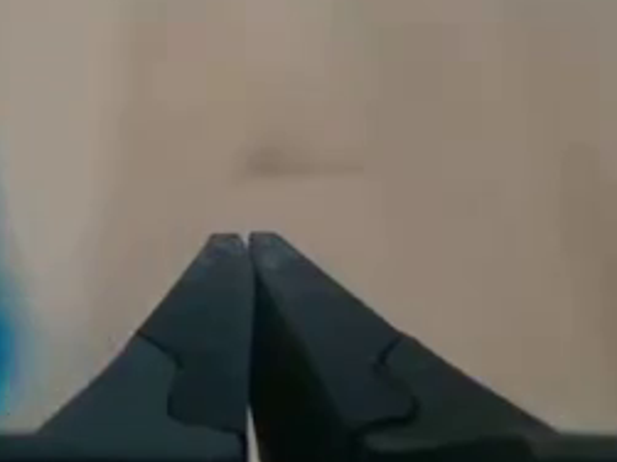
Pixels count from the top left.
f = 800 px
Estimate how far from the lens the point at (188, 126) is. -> 0.268 m
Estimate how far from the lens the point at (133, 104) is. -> 0.271 m
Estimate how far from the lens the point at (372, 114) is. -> 0.276 m
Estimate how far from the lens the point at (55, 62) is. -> 0.280 m
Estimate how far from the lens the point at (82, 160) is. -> 0.256 m
